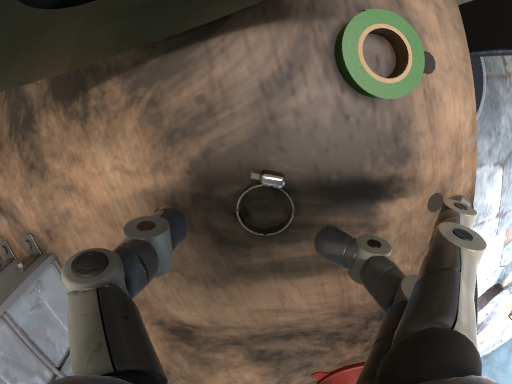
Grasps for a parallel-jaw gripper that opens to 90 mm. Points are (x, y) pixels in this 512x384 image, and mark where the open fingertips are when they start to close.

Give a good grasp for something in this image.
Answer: [[352, 0], [395, 111]]

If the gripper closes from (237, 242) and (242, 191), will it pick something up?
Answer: No

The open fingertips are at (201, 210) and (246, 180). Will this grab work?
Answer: No

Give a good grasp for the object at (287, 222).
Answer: [[232, 222], [301, 212]]

